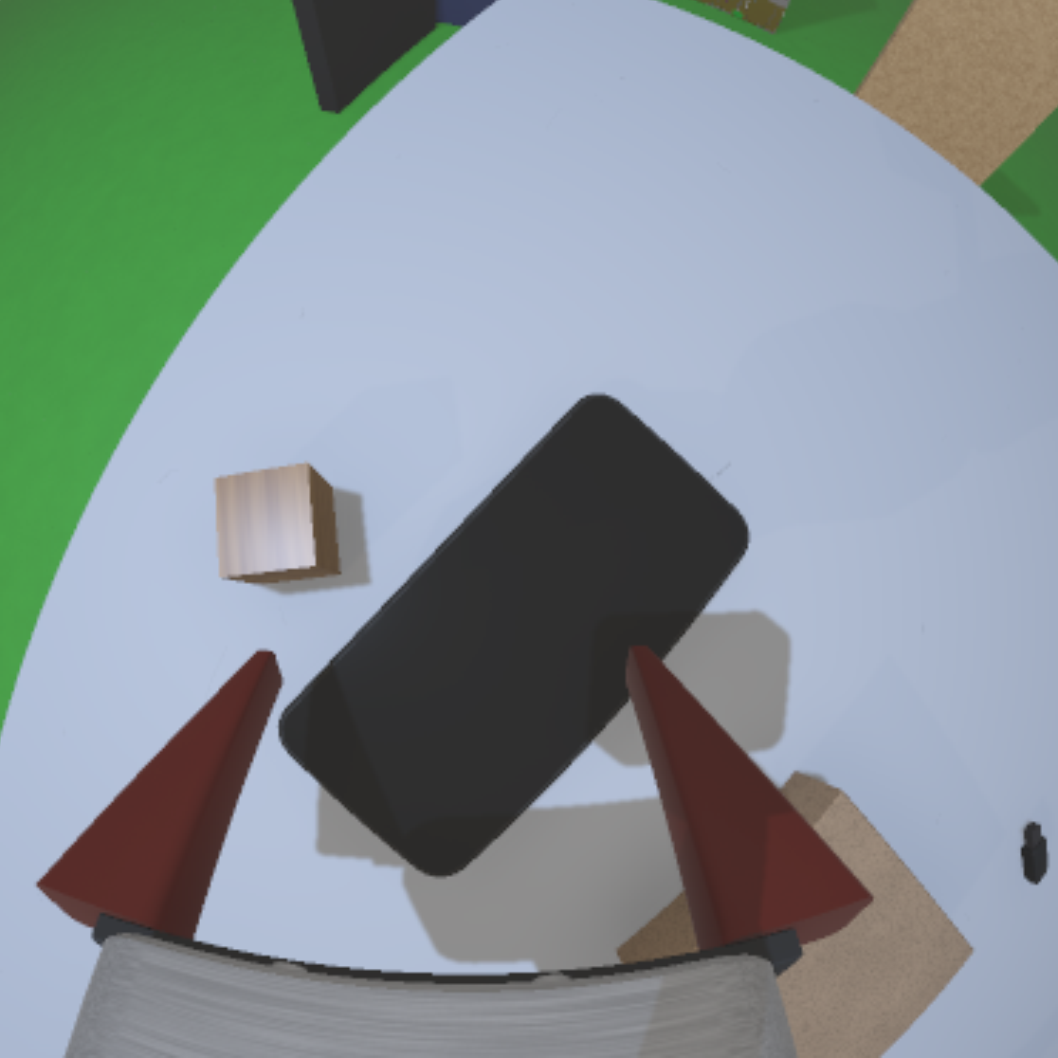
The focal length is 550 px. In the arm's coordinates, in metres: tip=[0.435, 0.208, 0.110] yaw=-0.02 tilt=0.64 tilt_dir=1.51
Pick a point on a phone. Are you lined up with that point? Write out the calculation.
Phone: at (516, 638)
Spot straight below the gripper: (452, 662)
Offset right in the image ≈ 0.019 m
Offset up in the image ≈ 0.006 m
Image right, in the arm's axes = (cos(yaw), sin(yaw)) = (cos(-0.02), sin(-0.02)) = (1.000, -0.020)
Image up, in the arm's axes = (-sin(yaw), cos(yaw)) = (0.020, 1.000)
Move = offset right · image right + offset up · image up = 0.019 · (1.000, -0.020) + 0.006 · (0.020, 1.000) = (0.019, 0.006) m
Goal = tip + move = (0.435, 0.208) + (0.019, 0.006) = (0.454, 0.214) m
Distance to move = √(0.019² + 0.006²) = 0.01992 m
Lined up (within 0.02 m)? 0.01992 < 0.02, so yes
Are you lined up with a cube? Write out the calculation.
Cube: at (277, 524)
Spot straight below the gripper: (452, 662)
Offset right in the image ≈ -0.047 m
Offset up in the image ≈ 0.038 m
Image right, in the arm's axes = (cos(yaw), sin(yaw)) = (cos(-0.02), sin(-0.02)) = (1.000, -0.020)
Image up, in the arm's axes = (-sin(yaw), cos(yaw)) = (0.020, 1.000)
Move = offset right · image right + offset up · image up = -0.047 · (1.000, -0.020) + 0.038 · (0.020, 1.000) = (-0.046, 0.039) m
Goal = tip + move = (0.435, 0.208) + (-0.046, 0.039) = (0.389, 0.247) m
Distance to move = √((-0.046)² + 0.039²) = 0.060 m
Lined up (within 0.02 m)? 0.060 ≥ 0.02, so no
